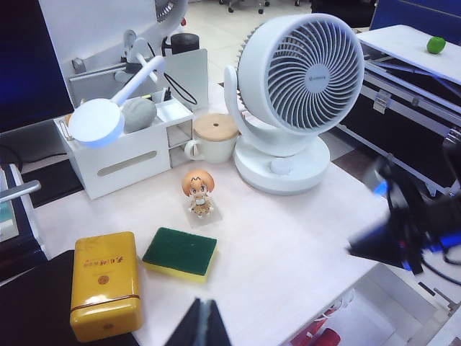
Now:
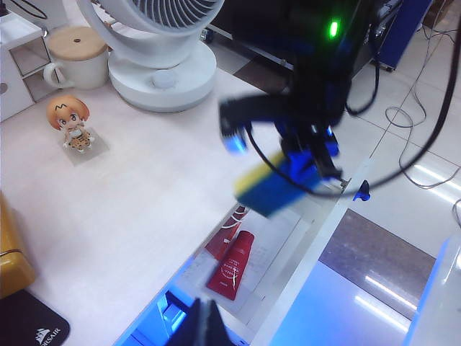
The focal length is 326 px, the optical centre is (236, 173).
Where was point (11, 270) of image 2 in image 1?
[127, 313]
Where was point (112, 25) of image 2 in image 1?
[246, 116]
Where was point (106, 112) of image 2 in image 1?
[225, 185]
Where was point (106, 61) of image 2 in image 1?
[234, 144]
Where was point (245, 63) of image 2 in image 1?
[349, 150]
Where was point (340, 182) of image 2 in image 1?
[447, 302]
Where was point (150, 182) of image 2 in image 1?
[252, 258]
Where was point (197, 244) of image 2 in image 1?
[286, 333]
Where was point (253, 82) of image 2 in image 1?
[355, 170]
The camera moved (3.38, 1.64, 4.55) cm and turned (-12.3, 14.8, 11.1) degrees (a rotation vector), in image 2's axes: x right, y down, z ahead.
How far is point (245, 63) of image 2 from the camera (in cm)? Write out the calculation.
In image 1: (349, 150)
Lens distortion: small
Without the rotation = (349, 150) rotated by (12.3, -14.8, -11.1) degrees = (251, 67)
Parallax in x = 251 - 245 = 6 px, too small to triangulate
Depth ≈ 209.8 cm
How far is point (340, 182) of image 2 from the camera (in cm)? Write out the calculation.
In image 1: (447, 302)
Lens distortion: small
Without the rotation = (447, 302) rotated by (12.3, -14.8, -11.1) degrees = (347, 188)
Parallax in x = 347 - 340 = 7 px, too small to triangulate
Depth ≈ 68.3 cm
